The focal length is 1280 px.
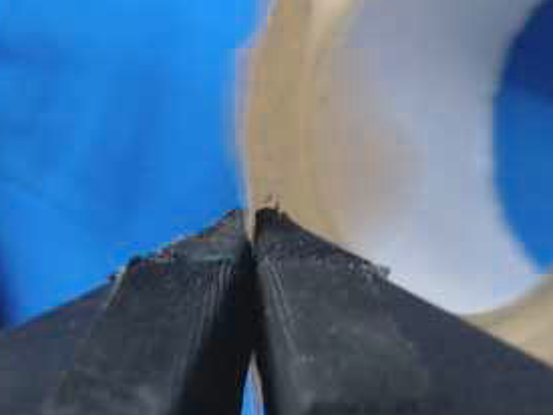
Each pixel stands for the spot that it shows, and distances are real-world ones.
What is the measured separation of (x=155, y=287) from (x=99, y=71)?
0.32 metres

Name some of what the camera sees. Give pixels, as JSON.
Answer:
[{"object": "tape", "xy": [278, 69]}]

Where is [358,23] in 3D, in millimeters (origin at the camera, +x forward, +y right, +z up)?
(261, 17, 38)

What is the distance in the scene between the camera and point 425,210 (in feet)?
0.89

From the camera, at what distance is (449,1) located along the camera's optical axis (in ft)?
0.88

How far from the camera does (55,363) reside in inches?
3.44

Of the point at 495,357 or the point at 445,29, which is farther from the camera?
the point at 445,29

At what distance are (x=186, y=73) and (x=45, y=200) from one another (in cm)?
9.2

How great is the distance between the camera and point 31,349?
9.1 centimetres

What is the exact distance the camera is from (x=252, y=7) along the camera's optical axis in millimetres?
357

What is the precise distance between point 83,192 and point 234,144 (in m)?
0.08

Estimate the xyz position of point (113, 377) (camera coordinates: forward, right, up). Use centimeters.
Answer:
(8.5, -1.1, -1.1)

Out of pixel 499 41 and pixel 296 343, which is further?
pixel 499 41

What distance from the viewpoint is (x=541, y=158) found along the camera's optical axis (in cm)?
27.9

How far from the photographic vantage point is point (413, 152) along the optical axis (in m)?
0.28

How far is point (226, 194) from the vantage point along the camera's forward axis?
367mm

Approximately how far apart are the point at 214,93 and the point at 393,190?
11.6cm
